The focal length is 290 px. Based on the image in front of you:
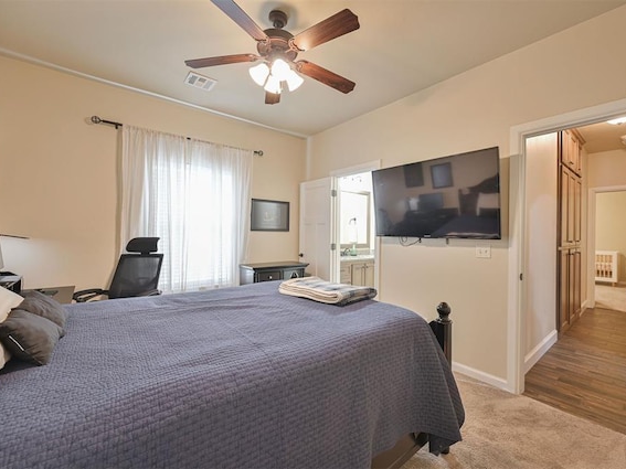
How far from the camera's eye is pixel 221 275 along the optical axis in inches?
149

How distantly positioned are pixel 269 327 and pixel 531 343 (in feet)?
9.57

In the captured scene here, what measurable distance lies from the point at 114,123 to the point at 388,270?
3.34 metres

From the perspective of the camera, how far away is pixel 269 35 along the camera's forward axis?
1.92 metres

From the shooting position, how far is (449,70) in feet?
8.72

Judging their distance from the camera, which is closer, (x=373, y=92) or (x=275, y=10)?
(x=275, y=10)

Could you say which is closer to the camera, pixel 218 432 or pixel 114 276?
pixel 218 432

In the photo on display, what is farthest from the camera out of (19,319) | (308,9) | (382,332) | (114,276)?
(114,276)

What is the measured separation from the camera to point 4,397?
2.65 ft

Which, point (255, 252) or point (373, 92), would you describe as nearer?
point (373, 92)

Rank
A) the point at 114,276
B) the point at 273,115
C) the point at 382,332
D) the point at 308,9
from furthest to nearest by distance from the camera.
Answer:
the point at 273,115 → the point at 114,276 → the point at 308,9 → the point at 382,332

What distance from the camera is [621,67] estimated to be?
1.87 metres

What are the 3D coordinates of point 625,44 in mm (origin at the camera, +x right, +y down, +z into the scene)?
(2060, -1250, 1853)

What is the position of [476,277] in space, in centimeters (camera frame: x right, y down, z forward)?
(150, 39, 262)

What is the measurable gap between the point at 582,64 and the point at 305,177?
3417 millimetres

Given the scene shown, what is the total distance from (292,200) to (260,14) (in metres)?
2.77

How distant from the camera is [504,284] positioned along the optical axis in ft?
8.02

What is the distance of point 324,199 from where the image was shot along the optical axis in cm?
423

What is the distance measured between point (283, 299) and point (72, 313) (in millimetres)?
1145

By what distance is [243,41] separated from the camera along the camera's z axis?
2.35 meters

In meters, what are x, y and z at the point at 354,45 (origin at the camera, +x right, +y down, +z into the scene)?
(0.34, -1.51, 2.34)

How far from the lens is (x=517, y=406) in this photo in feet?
7.14

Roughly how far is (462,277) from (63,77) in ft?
14.0
